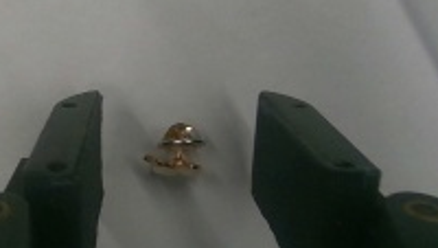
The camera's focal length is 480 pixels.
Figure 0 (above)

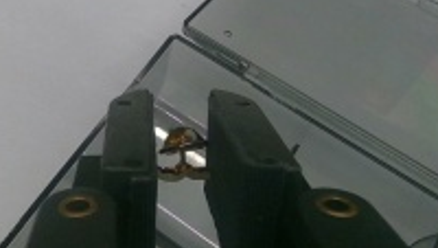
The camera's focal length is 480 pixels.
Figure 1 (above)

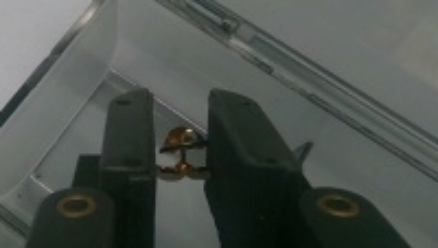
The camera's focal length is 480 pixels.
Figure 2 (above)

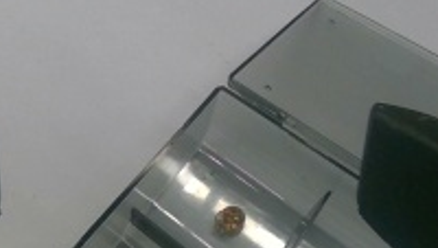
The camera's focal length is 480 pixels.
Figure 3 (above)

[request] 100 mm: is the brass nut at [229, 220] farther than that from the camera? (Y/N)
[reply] Y.
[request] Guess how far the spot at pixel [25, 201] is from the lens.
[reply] 209 mm.
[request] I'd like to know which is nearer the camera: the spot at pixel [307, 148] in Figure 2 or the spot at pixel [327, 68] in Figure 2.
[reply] The spot at pixel [307, 148] in Figure 2.
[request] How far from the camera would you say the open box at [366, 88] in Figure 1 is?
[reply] 238 mm.
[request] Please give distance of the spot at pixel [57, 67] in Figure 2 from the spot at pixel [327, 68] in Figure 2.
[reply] 91 mm.
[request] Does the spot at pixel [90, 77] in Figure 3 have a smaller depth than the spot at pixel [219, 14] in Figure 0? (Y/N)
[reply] N.
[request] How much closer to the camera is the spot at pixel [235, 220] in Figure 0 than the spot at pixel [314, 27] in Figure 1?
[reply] 130 mm.
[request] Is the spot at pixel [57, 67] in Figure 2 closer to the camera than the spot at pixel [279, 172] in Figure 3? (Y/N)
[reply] Y.
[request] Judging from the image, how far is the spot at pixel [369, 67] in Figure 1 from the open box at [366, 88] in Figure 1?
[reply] 13 mm.
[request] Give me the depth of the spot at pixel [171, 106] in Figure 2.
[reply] 144 mm.
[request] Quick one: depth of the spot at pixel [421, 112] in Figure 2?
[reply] 166 mm.
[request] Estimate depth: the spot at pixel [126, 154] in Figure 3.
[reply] 230 mm.
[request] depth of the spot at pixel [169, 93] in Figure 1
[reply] 207 mm.
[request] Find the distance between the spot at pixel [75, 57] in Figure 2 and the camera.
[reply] 110 mm.
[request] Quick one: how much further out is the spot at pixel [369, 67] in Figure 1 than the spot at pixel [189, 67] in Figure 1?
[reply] 54 mm.
